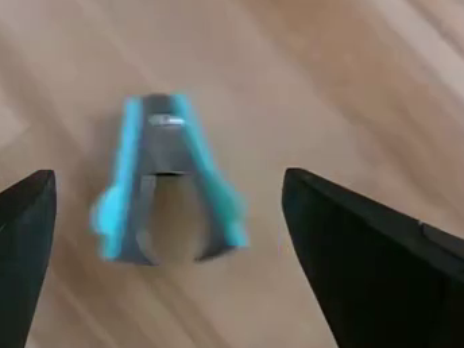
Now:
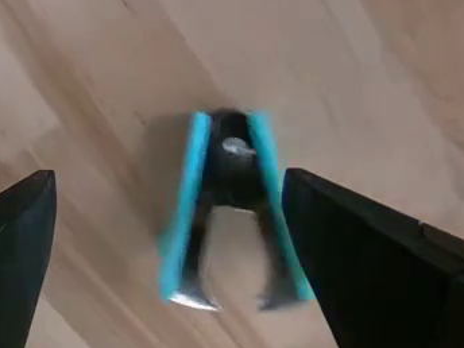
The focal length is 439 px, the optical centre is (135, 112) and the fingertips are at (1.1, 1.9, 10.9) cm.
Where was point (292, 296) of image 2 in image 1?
[222, 245]
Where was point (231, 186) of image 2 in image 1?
[163, 152]
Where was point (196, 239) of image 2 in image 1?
[135, 203]
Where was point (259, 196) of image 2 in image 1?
[190, 159]
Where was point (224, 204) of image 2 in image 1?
[159, 169]
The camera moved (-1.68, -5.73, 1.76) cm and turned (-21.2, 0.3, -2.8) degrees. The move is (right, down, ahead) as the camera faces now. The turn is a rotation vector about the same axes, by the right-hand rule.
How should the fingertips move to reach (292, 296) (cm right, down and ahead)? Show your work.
Same point in image 1: (222, 245)
Lens distortion: small
Corrected for the turn = (222, 245) rotated by (21.2, -0.3, 2.8) degrees = (214, 82)
Parallax in y = 82 - 296 = -214 px
Pixels from centre = 82 - 112 = -30 px
Depth = (focal length * move down - pixels from centre * move ahead) / parallax = (439 * (-5.73) - (-30) * 1.76) / (-214) = (-2515.47 - (-52.8)) / (-214) = -2462.67 / (-214) = 11.5 cm
Right of the camera = (x - centre x) * depth / focal length = (292 - 135) * 11.5 / 439 = 4.1 cm
Down from the camera = (y - centre y) * depth / focal length = (296 - 112) * 11.5 / 439 = 4.8 cm
From the fingertips = (right, down, depth) - fingertips = (4.1, 4.8, 11.5) - (1.1, 1.9, 10.9) = (3.0, 2.9, 0.6) cm
Between the fingers? no
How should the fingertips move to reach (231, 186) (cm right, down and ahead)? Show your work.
Same point in image 1: (163, 152)
Lens distortion: small
Corrected for the turn = (163, 152) rotated by (21.2, -0.3, 2.8) degrees = (164, -12)
Parallax in y = -12 - 186 = -198 px
Pixels from centre = -12 - 112 = -124 px
Depth = (focal length * move down - pixels from centre * move ahead) / parallax = (439 * (-5.73) - (-124) * 1.76) / (-198) = (-2515.47 - (-218.24)) / (-198) = -2297.23 / (-198) = 11.6 cm
Right of the camera = (x - centre x) * depth / focal length = (231 - 135) * 11.6 / 439 = 2.5 cm
Down from the camera = (y - centre y) * depth / focal length = (186 - 112) * 11.6 / 439 = 2.0 cm
From the fingertips = (right, down, depth) - fingertips = (2.5, 2.0, 11.6) - (1.1, 1.9, 10.9) = (1.4, 0.1, 0.7) cm
Between the fingers? maybe
